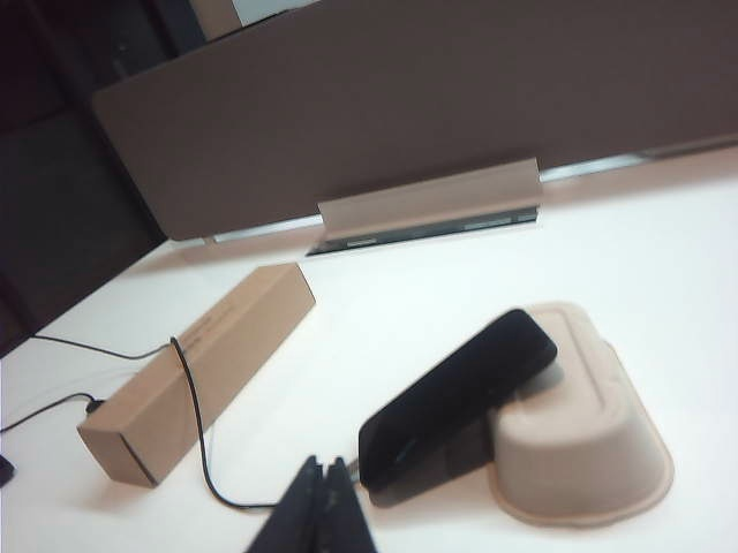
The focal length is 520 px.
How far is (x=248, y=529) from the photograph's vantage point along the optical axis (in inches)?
15.65

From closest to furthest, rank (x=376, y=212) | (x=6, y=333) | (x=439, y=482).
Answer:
(x=439, y=482) < (x=376, y=212) < (x=6, y=333)

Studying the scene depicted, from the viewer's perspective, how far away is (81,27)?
11.394 ft

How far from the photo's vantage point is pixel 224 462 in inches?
18.68

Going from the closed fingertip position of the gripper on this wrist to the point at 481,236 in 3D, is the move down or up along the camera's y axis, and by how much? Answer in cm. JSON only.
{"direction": "up", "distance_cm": 8.9}

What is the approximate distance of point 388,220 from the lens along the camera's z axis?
87.0 centimetres

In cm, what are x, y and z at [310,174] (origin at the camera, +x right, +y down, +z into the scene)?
(-11.4, -17.6, 92.1)

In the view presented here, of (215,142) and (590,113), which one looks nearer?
(590,113)

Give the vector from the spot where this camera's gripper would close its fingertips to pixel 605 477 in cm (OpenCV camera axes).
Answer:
(14.3, 8.1, 21.2)

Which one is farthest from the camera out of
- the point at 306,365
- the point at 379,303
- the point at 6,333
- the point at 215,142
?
the point at 6,333

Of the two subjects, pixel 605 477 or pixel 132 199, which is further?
pixel 132 199

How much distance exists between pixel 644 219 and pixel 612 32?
0.240m

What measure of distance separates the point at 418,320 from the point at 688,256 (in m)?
0.274

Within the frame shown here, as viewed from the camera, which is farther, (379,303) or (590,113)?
(590,113)

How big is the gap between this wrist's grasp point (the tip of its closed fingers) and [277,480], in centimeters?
36.9

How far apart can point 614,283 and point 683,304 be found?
71mm

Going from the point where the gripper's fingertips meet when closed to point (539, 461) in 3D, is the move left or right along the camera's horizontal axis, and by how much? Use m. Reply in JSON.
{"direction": "right", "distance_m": 0.107}

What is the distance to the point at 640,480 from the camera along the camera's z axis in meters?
0.310

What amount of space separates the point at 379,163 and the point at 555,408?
1.982 ft

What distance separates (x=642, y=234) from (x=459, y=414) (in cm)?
35.3

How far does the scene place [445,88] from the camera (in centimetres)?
75.7

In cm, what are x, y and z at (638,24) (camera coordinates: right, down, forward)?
(31.8, -30.3, 63.7)

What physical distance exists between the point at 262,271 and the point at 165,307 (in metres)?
0.290

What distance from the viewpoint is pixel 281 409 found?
0.517 metres

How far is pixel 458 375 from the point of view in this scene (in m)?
0.384

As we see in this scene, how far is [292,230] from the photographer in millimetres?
1009

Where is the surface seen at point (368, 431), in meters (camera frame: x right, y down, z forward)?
(-0.006, 0.124, 0.414)
